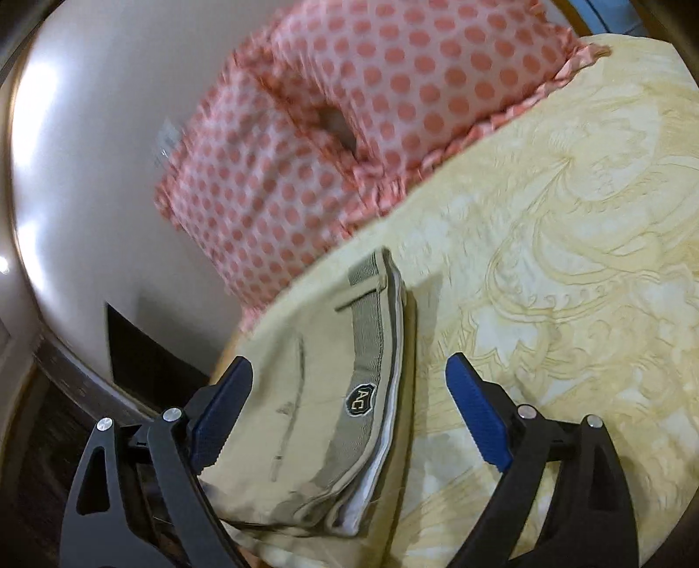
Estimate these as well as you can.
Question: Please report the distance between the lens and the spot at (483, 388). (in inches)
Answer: 3.2

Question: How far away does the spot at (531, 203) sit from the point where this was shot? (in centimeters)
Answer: 15.7

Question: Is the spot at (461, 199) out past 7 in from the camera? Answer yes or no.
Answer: yes

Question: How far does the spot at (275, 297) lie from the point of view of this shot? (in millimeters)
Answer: 582

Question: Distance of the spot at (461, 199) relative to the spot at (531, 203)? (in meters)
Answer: 0.086

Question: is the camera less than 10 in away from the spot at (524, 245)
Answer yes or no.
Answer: yes

